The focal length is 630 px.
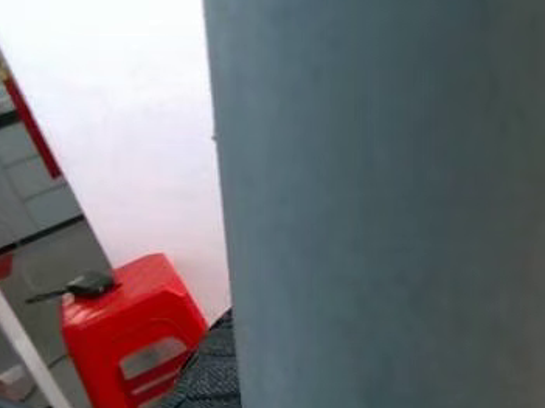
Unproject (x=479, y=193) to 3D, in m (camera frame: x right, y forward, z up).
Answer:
(0.016, 0.046, 0.001)

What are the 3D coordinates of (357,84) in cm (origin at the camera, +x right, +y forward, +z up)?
(0.6, 4.7, 0.9)

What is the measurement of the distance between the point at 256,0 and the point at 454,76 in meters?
0.017

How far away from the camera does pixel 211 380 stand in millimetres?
73

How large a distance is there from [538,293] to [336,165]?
19mm

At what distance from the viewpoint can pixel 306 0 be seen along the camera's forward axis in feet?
0.154

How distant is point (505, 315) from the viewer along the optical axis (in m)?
0.049

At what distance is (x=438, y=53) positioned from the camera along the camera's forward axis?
4.4cm

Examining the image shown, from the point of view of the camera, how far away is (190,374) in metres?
0.076

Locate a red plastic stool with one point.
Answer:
(137,329)

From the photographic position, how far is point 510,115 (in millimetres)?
44

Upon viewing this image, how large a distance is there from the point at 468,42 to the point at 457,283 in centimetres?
1.9

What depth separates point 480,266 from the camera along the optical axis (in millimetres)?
48

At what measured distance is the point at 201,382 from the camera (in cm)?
7.3
